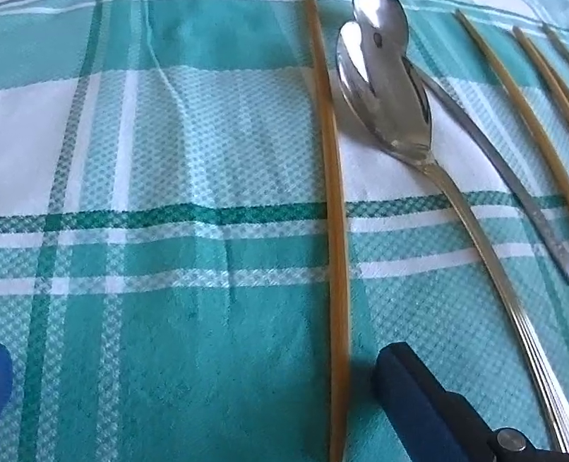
1. Estimate, in the real 3D scene, the distance from pixel <370, 90> to pixel <104, 437>. Tell me briefly.
149 millimeters or so.
2. How far is pixel <166, 341> located from pixel <355, 84>? Tell me briefly.
~118 millimeters
3. With pixel <140, 445> as zero, what's the depth of pixel <370, 90>? Tell me briefly.
The gap is 69 millimeters.
4. How much distance separates the camera from pixel <104, 437>? Tell me briefly.
About 93 millimeters.
5. is pixel <166, 341> closer than 160 millimeters to the camera
Yes or no?
yes
6. I want to know how far pixel <355, 84> is from the camera. Tell me briefly.
Estimated at 164 millimeters.
7. What's the depth to pixel <427, 396>? Tell me briefly.
88 millimeters, roughly.
